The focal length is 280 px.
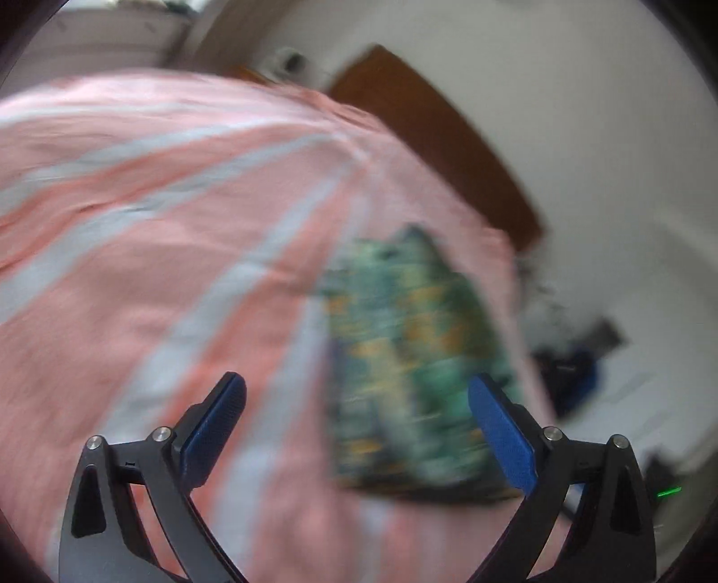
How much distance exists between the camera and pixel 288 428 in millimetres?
142

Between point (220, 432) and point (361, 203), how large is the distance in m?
0.462

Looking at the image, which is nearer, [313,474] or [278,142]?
[313,474]

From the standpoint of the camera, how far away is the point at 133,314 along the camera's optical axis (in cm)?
10.8

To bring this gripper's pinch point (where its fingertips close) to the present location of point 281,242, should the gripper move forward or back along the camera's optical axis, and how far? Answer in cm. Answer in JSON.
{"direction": "forward", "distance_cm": 10.6}

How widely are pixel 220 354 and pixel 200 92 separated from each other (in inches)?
18.08

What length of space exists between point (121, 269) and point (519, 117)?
222.2 cm

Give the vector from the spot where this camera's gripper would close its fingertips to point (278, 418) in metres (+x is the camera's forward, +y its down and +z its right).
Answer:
(0.011, 0.033, -0.044)

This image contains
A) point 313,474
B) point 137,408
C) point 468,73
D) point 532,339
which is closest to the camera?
point 137,408

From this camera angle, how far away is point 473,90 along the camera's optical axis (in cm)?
137.3

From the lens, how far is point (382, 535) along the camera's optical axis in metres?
0.131

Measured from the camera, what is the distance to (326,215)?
0.335 metres

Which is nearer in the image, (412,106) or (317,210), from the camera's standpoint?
(317,210)

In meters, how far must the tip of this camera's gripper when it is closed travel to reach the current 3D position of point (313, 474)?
0.070

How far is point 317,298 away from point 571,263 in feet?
8.383

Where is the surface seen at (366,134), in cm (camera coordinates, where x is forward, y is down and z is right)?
(120.0, -80.8, 5.0)

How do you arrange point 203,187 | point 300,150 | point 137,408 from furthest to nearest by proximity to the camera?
point 300,150, point 203,187, point 137,408

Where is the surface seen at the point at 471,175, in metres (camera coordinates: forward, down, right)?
(1.572, -0.801, 0.755)

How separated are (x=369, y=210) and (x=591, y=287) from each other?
267.0cm

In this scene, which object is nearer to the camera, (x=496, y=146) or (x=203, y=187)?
(x=203, y=187)

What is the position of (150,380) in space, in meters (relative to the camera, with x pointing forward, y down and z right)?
(0.100, 0.039, -0.097)

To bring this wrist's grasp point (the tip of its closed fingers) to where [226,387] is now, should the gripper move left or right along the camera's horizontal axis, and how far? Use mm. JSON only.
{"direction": "left", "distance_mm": 47}

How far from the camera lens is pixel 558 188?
5.260 ft

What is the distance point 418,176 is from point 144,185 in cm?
139.1

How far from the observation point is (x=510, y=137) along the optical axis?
149.8cm

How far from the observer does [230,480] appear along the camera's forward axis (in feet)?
0.328

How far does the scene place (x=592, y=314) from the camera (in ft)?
6.835
